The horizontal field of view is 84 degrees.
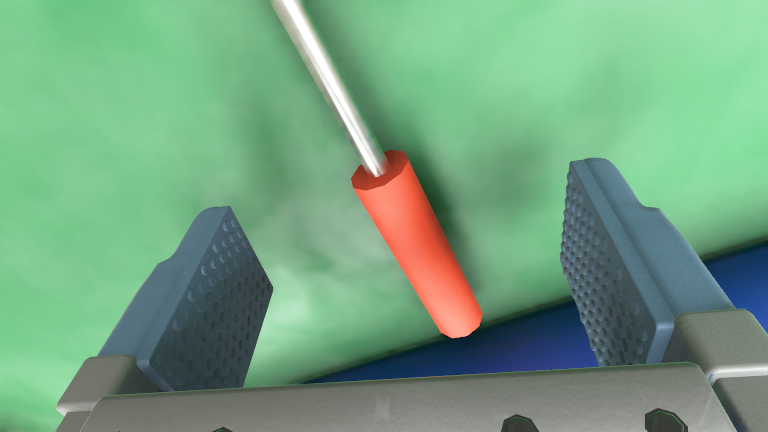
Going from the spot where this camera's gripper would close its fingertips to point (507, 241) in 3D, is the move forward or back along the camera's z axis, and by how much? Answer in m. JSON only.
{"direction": "forward", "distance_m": 0.034}

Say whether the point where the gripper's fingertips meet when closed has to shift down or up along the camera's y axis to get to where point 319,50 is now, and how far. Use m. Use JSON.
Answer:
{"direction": "up", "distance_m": 0.047}

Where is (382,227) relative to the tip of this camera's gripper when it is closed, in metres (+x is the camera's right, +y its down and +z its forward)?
(-0.005, -0.002, 0.009)

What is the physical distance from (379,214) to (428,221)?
0.017 m

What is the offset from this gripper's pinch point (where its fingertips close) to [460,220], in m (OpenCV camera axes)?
(0.023, -0.004, 0.028)

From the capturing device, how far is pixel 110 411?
2.80 inches

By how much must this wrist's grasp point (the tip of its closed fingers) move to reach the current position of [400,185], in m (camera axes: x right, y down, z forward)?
(0.000, -0.014, -0.002)

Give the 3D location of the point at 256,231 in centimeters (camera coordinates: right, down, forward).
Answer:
(-5.0, 0.6, 16.8)

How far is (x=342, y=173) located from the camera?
0.148 meters

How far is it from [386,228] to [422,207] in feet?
0.044

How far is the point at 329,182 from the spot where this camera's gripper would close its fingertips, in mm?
36

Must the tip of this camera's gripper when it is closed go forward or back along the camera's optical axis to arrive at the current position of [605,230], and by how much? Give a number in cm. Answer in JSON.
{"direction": "back", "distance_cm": 4.0}

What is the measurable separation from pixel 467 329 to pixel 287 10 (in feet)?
0.422

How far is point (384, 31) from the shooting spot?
118mm

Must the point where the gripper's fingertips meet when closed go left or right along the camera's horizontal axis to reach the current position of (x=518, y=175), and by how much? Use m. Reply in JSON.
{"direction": "right", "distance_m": 0.040}

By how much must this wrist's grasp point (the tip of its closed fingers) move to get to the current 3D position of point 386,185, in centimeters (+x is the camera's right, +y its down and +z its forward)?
(-0.4, -1.4, -0.4)

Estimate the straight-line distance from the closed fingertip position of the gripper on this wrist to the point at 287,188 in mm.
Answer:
48

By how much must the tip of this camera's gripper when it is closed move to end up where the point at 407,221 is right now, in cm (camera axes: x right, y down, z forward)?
(0.2, -0.4, 0.4)

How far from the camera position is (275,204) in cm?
15.9

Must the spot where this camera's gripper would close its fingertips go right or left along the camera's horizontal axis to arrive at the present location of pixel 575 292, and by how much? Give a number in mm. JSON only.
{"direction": "right", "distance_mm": 49}
